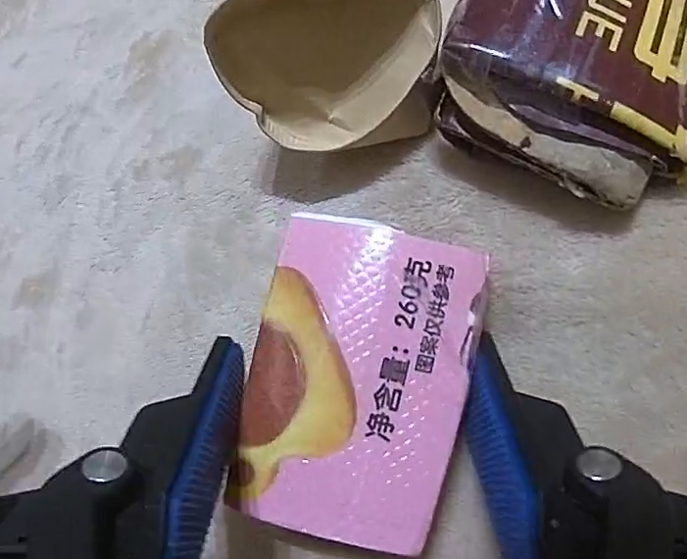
**Quick one: depth of pixel [184, 321]?**
Pixel [184, 321] appears at a camera distance of 0.156 meters.

**Less than 0.06 meters from the camera: is that where pixel [364, 52] is?**
Nope

**camera to pixel [417, 20] distance pls**
As far as I can tell, pixel [417, 20] is 0.121 meters from the camera.

**From where the camera stands, is pixel [204, 87] or pixel [44, 518] closer?**
When pixel [204, 87] and pixel [44, 518] are compared by distance to the camera, the closer is pixel [44, 518].

**Distance of pixel [58, 415] from the lens?**
Relative to the camera, pixel [58, 415] sits at a depth of 0.158 meters.

